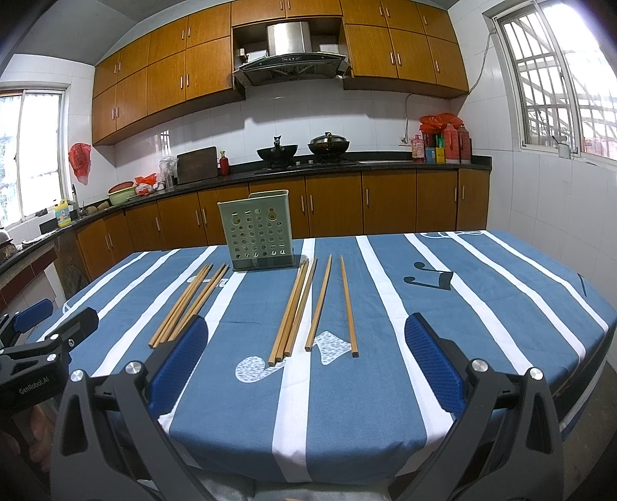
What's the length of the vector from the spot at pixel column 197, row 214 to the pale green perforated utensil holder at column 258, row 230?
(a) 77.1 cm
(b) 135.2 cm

(b) 135.2 cm

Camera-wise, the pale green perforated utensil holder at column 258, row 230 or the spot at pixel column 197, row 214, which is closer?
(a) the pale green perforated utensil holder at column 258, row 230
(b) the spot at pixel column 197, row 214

(a) the pale green perforated utensil holder at column 258, row 230

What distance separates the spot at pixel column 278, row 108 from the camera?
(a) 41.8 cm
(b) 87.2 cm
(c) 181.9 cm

(c) 181.9 cm

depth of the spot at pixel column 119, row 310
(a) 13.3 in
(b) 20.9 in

(a) 13.3 in

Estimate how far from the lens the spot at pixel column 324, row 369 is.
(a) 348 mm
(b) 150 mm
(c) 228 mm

(c) 228 mm

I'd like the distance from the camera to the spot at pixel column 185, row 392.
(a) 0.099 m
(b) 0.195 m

(b) 0.195 m

